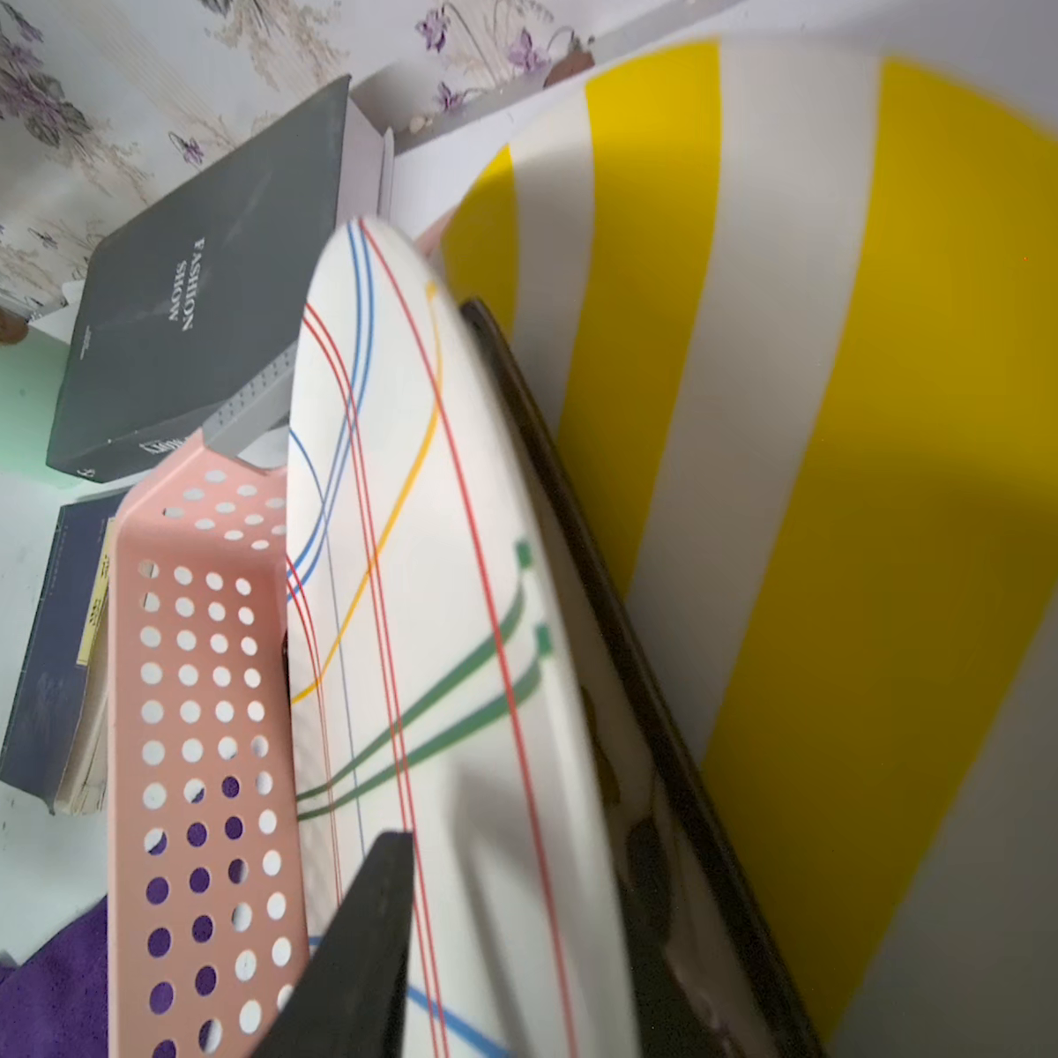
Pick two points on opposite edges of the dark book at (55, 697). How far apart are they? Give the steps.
Physical size ~ 19.9 cm
Endpoints: (48, 806), (69, 505)
Size in pixels = sqrt((69 - 48)**2 + (806 - 505)**2) = 302 px
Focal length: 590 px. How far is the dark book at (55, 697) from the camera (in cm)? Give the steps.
Distance from the camera = focal length * physical size / size in pixels = 590 * 19.9 / 302 = 38.9 cm
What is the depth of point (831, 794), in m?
0.094
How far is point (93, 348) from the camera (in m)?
0.421
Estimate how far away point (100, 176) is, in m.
0.482
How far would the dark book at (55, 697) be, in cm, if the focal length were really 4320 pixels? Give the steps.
Distance from the camera = focal length * physical size / size in pixels = 4320 * 19.9 / 302 = 284.7 cm
